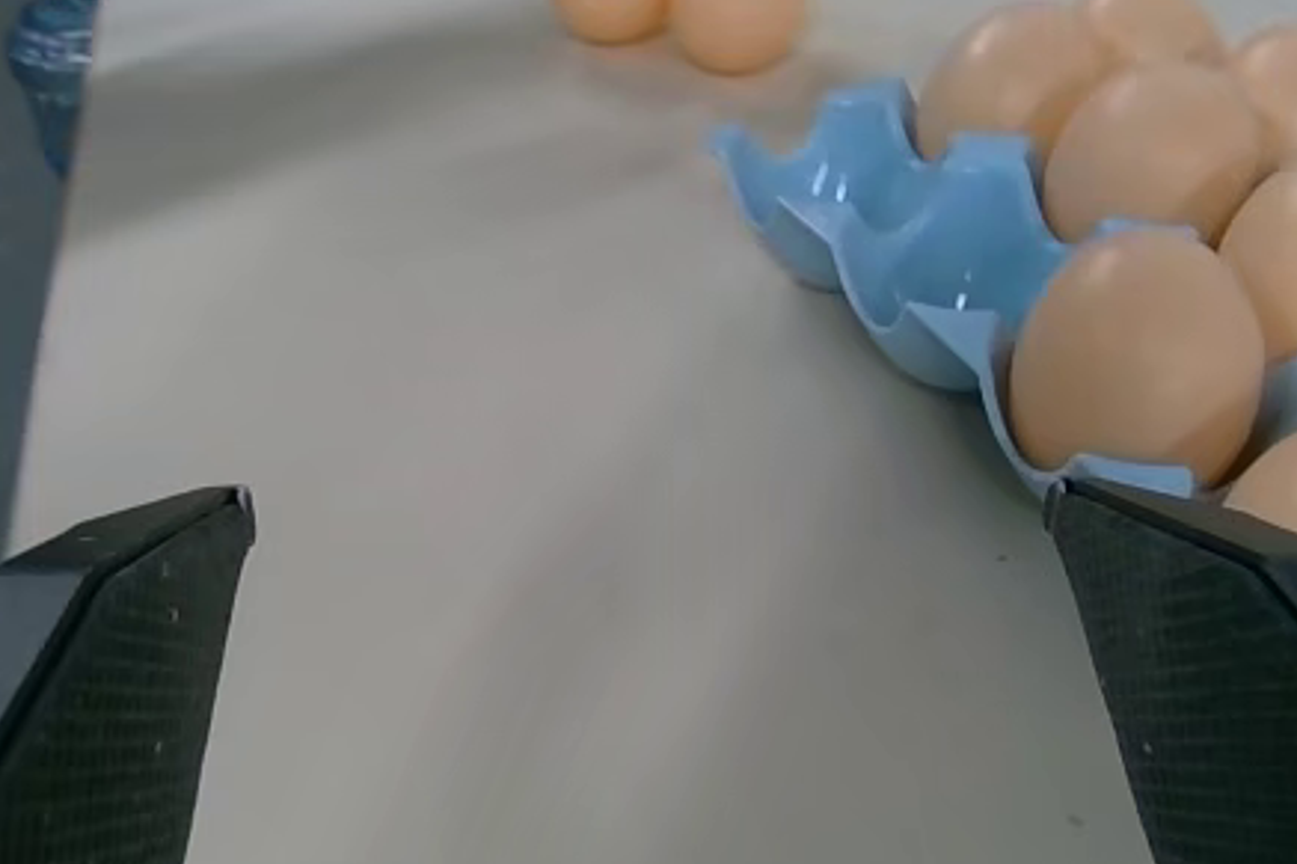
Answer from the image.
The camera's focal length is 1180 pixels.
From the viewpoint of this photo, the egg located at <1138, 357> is 8in away.
